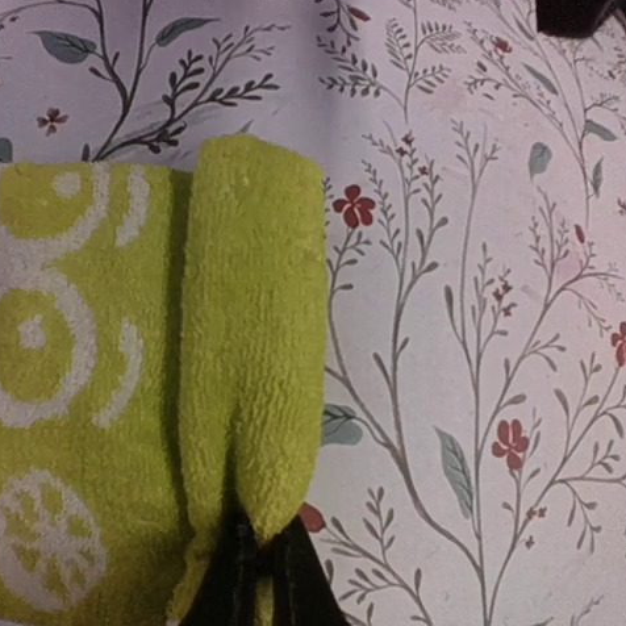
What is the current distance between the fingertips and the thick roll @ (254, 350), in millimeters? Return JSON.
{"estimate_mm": 43}

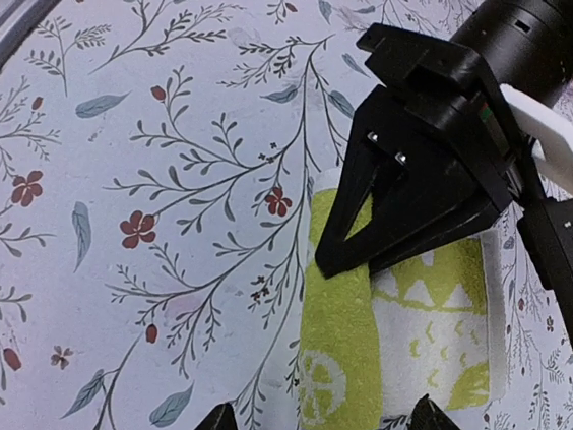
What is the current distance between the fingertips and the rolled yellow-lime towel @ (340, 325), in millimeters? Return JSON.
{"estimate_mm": 54}

